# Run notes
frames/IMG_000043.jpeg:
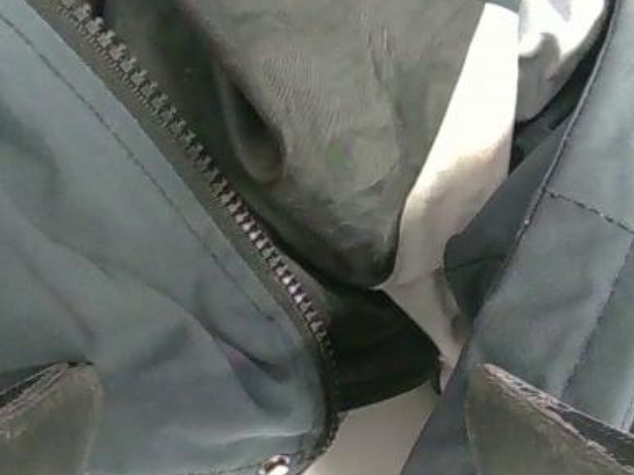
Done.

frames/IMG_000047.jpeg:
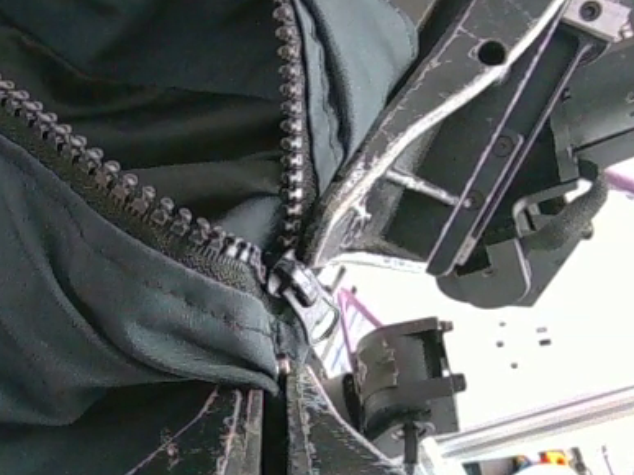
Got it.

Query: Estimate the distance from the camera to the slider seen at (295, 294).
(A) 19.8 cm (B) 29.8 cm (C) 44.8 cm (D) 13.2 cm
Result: D
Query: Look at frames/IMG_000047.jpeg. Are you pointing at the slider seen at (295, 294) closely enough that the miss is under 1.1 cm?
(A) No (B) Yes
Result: A
